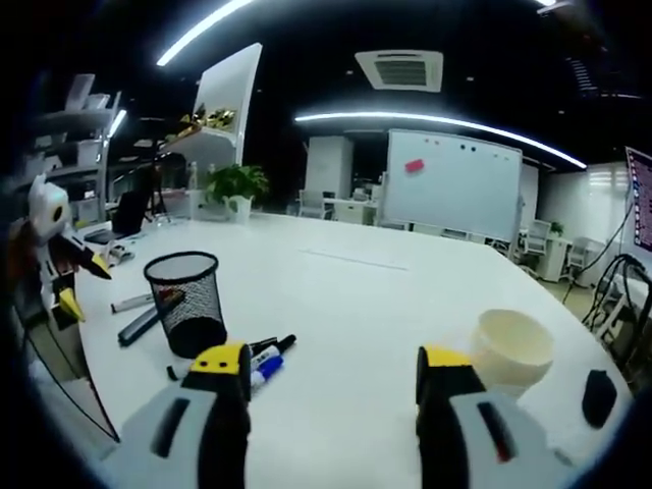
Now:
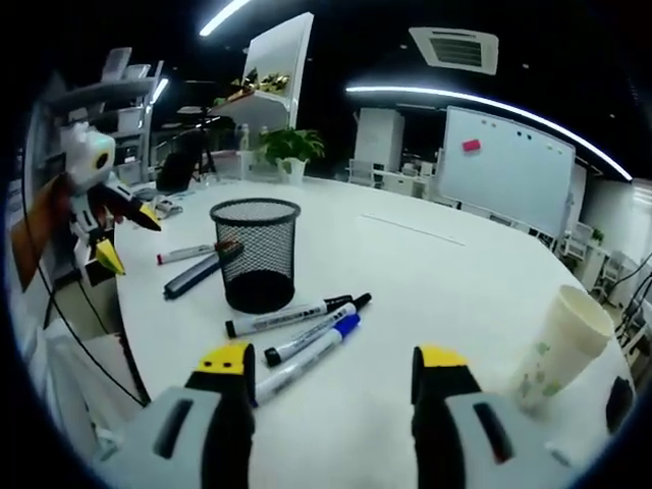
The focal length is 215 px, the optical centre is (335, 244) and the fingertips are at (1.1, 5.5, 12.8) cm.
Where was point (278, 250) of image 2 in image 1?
[202, 301]
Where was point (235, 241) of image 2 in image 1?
[177, 290]
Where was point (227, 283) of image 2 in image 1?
[168, 331]
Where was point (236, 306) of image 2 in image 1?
[178, 351]
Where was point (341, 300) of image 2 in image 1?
[266, 342]
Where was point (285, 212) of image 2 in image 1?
[208, 265]
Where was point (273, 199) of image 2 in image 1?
[199, 252]
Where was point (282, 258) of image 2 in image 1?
[211, 306]
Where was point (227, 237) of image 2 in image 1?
[165, 289]
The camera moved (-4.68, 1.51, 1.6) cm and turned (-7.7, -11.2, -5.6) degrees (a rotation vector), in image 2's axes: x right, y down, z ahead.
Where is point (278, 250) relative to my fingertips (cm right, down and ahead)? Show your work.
Match in image 1: (202, 301)
Lens distortion: too large to triangulate
Depth ≈ 18.6 cm
Right of the camera = (x − centre x) × depth ÷ focal length = (278 − 335) × 18.6 ÷ 215 = -4.9 cm
Down from the camera = (y − centre y) × depth ÷ focal length = (250 − 244) × 18.6 ÷ 215 = 0.5 cm
From the fingertips = (right, down, depth) − fingertips = (-4.9, 0.5, 18.6) − (1.1, 5.5, 12.8) = (-6.0, -5.0, 5.8) cm
Is that point where the fingertips would close? no
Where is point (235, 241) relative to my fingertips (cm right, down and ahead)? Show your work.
Match in image 1: (177, 290)
Lens distortion: too large to triangulate
Depth ≈ 16.6 cm
Right of the camera ≈ -8.3 cm
Down from the camera ≈ -0.2 cm
From the fingertips = (right, down, depth) − fingertips = (-8.3, -0.2, 16.6) − (1.1, 5.5, 12.8) = (-9.4, -5.7, 3.8) cm
Is that point where the fingertips would close? no
